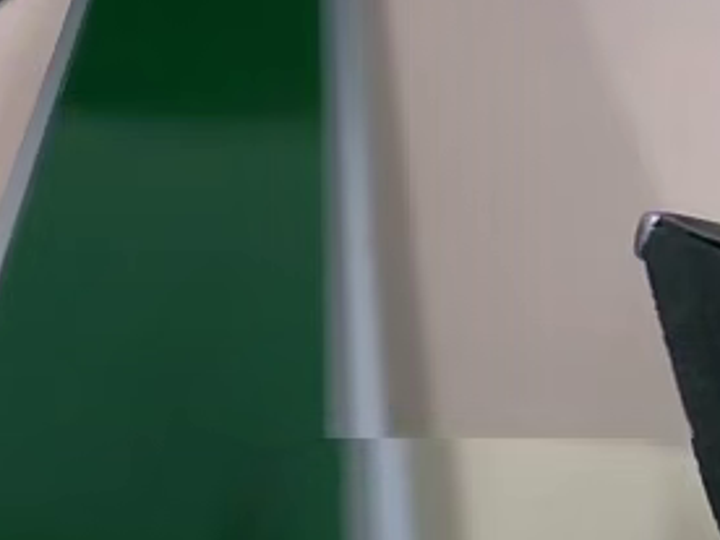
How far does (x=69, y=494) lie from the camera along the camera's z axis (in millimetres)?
178

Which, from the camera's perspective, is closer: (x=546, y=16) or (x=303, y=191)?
(x=303, y=191)

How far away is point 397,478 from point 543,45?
0.826 feet

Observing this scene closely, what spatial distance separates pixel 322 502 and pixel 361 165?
0.09m

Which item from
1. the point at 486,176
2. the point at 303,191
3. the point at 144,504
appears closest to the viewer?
the point at 144,504

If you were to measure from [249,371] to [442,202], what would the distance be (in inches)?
5.81

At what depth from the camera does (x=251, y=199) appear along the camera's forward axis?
0.773 ft

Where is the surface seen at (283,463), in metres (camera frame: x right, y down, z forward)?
(-0.014, 0.033, 0.181)

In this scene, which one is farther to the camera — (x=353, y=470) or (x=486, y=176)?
(x=486, y=176)

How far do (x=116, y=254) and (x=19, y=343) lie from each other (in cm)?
3.1

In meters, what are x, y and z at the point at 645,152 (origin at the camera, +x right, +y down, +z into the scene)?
(0.090, -0.038, 0.341)

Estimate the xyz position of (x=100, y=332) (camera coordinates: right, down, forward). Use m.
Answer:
(-0.053, 0.013, 0.208)

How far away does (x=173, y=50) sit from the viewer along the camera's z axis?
289 millimetres

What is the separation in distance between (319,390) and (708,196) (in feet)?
0.58

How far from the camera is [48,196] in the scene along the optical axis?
244 millimetres

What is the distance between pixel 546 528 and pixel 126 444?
0.10 meters

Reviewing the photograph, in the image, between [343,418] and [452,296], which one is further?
[452,296]

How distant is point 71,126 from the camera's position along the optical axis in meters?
0.27

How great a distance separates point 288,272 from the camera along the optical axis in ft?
0.71

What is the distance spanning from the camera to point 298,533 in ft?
0.56

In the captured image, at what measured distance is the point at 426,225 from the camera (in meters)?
0.32

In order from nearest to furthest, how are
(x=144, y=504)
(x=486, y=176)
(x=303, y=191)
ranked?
1. (x=144, y=504)
2. (x=303, y=191)
3. (x=486, y=176)

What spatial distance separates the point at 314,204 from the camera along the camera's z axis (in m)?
0.23
